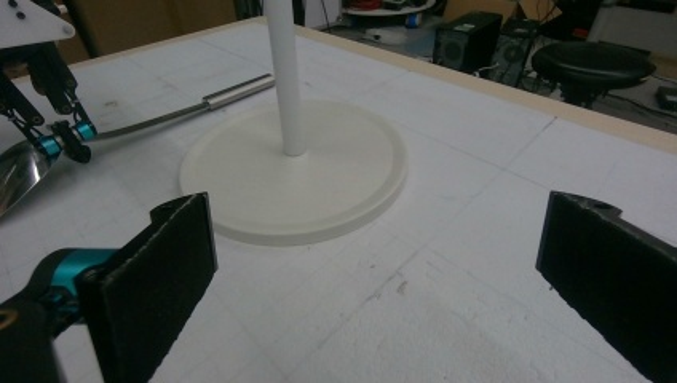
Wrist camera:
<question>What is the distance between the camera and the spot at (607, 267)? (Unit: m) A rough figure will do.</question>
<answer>0.07</answer>
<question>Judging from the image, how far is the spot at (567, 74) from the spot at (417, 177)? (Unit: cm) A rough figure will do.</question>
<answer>100</answer>
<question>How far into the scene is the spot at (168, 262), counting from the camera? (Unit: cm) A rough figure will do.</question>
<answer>7</answer>
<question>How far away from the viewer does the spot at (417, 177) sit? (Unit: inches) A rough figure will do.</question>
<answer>12</answer>
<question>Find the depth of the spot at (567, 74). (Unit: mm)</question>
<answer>1022</answer>
